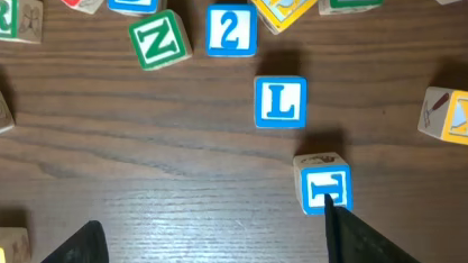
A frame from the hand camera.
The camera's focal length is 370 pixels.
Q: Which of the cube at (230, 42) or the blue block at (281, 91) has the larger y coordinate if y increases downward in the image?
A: the blue block
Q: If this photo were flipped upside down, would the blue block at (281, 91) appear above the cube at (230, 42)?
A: yes
